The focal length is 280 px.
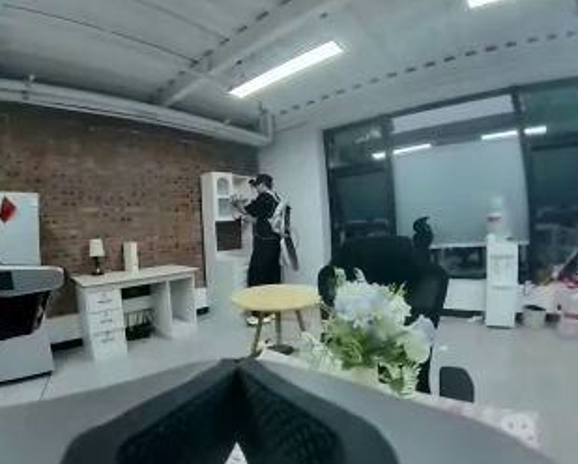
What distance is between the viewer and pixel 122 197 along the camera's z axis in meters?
2.840

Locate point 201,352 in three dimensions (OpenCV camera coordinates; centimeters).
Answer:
(-80.6, 116.2, 248.5)

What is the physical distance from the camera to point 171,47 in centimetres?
224.2

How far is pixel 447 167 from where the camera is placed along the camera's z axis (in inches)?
133.71

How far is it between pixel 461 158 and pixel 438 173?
1.098ft

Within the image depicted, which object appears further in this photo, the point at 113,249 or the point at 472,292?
the point at 472,292

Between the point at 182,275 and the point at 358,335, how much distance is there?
2.815 m

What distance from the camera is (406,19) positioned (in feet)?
7.154

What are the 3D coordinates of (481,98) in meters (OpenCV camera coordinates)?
(2.453, -1.612, 3.079)

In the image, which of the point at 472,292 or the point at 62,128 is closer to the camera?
the point at 62,128

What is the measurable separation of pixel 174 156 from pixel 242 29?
6.137 ft

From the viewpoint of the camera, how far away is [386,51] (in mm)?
2727

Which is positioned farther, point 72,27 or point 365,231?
point 365,231

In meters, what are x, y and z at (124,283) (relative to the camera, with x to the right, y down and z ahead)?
(-1.519, 0.499, 2.330)

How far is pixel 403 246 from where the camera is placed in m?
1.096

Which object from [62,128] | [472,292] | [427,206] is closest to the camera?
[62,128]

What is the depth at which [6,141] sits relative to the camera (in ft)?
5.935

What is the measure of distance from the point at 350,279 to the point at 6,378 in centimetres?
260.4

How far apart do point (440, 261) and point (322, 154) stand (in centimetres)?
222.4

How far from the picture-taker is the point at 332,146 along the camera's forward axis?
14.039ft

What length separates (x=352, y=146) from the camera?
4.100 meters

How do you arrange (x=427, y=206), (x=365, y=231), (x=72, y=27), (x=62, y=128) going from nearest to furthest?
(x=72, y=27)
(x=62, y=128)
(x=427, y=206)
(x=365, y=231)

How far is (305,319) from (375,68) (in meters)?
3.083
